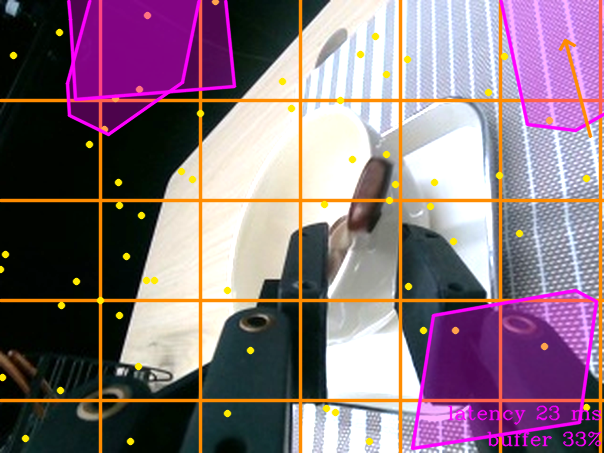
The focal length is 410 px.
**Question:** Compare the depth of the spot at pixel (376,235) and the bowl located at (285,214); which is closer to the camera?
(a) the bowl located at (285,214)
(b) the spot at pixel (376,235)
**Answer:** b

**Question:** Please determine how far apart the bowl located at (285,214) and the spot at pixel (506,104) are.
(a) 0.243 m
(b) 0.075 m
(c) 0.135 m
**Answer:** c

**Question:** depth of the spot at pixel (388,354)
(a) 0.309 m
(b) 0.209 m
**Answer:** b

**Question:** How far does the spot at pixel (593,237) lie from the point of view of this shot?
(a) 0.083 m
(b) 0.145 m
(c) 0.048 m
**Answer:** b

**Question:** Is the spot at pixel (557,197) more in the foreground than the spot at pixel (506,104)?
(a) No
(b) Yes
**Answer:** b

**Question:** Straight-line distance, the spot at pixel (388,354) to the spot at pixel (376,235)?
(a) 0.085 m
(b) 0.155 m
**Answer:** a

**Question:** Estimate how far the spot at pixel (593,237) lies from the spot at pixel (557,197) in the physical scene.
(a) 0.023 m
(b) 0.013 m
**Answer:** a

